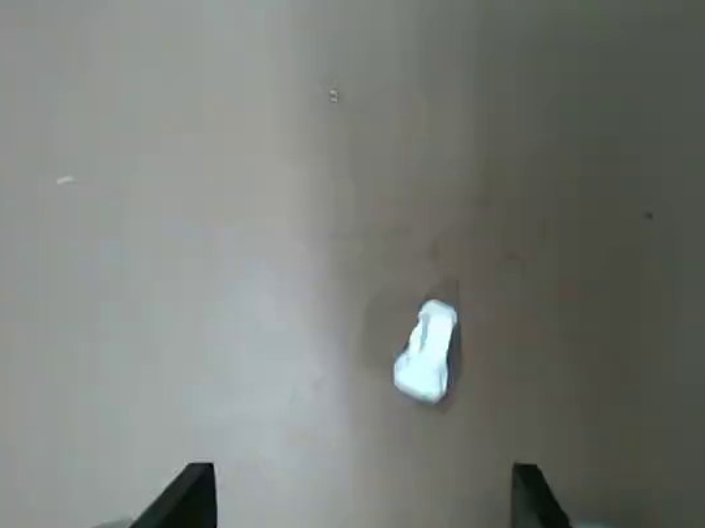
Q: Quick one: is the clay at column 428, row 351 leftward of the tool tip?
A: No.
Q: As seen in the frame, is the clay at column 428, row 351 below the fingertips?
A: No.
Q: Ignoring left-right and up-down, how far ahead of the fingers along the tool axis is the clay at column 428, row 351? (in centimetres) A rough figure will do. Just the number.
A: 14
